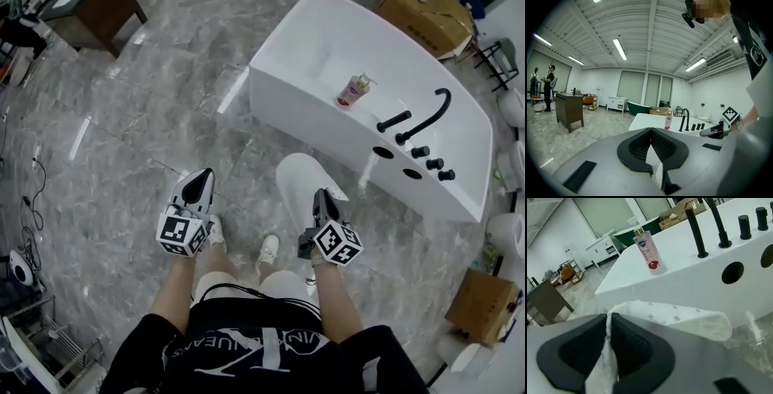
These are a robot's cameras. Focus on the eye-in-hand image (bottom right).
which one is more distant the spot at <602, 224> or the bottle at <648, 251> -> spot at <602, 224>
Depth estimate for the spot at <531, 208>, please. (Unit: m) Number only. -> 1.26
Measure the straight-line distance from the bathtub at <707, 273> to the bottle at <648, 251>. (Unit: m) Number only. -> 0.26
So how far is the spot at <531, 208> from the spot at <653, 275>? (Unit: m) Number only. -> 4.12
Which has the larger distance to the camera, the bathtub at <707, 273> or the spot at <583, 269>? -> spot at <583, 269>
The spot at <538, 257> or the spot at <653, 275>, farther from camera? -> spot at <538, 257>
Give me the range from the camera to the spot at <563, 224>. (Unit: m) Number only. -> 2.58
depth from camera for the spot at <574, 305>
(Unit: m) Number only. -> 1.87
